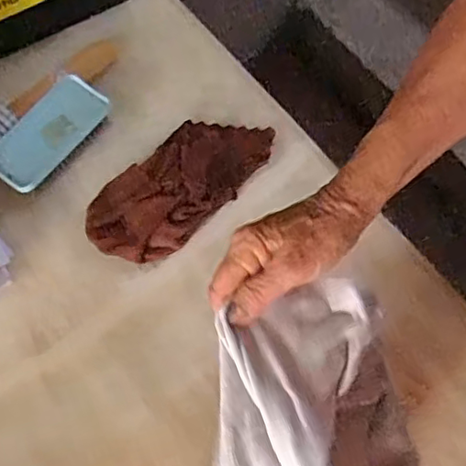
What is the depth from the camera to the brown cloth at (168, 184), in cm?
58.6
